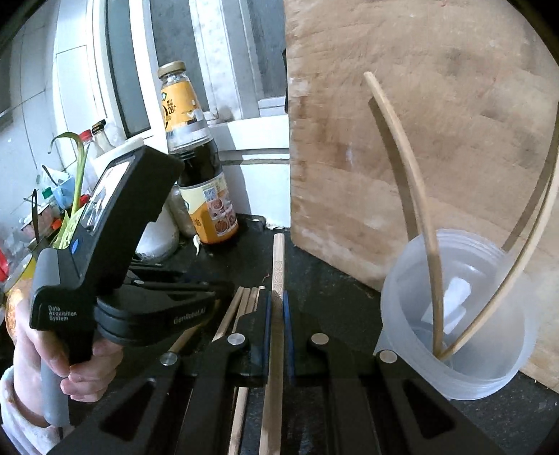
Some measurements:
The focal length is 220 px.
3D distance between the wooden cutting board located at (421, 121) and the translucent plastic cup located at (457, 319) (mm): 148
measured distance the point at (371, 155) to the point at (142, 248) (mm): 297
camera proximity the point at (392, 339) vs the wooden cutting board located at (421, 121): point at (392, 339)
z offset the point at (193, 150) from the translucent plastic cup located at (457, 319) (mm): 96
